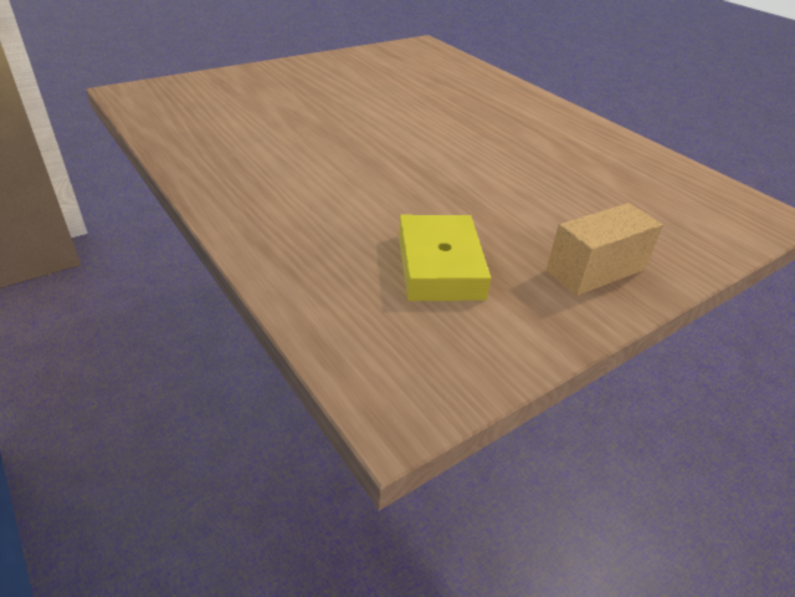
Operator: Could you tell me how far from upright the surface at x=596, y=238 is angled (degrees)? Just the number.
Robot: 90
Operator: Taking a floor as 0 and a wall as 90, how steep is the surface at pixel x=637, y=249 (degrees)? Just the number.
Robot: 90
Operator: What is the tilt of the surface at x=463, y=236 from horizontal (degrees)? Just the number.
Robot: 0
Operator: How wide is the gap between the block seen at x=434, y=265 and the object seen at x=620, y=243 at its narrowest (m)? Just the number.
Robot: 0.069
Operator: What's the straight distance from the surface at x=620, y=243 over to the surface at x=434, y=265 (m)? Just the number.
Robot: 0.172
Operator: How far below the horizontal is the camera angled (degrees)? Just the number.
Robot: 40
